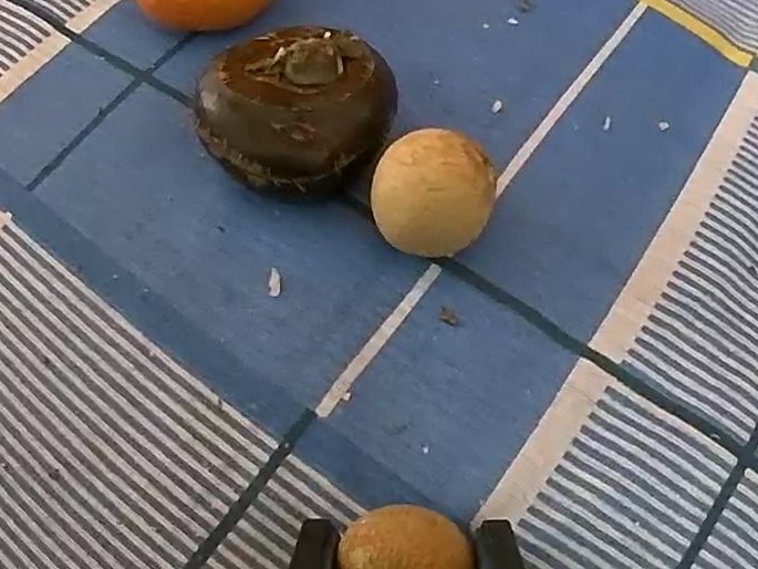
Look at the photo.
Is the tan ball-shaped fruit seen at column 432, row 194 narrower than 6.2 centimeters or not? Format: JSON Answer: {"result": true}
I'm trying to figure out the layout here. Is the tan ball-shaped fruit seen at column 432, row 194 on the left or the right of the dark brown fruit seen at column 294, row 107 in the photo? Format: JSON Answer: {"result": "right"}
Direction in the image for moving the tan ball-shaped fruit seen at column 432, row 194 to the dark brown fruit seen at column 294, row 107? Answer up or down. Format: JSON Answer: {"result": "up"}
